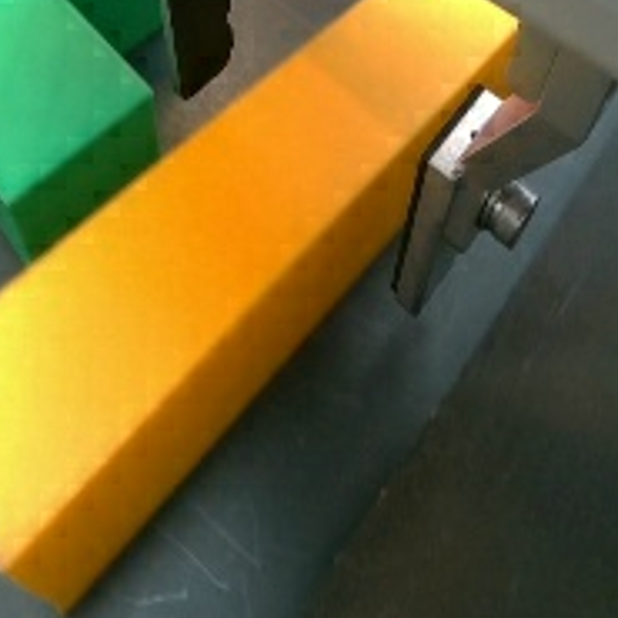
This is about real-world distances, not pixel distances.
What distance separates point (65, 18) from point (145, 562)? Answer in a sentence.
It comes to 11.8 cm.
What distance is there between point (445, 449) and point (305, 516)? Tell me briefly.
Straight line: 3.5 cm.
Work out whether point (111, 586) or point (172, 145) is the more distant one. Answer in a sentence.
Point (172, 145) is further away.
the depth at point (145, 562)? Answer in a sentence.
That's 12.0 cm.
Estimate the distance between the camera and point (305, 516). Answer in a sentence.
It's roughly 12.8 cm from the lens.
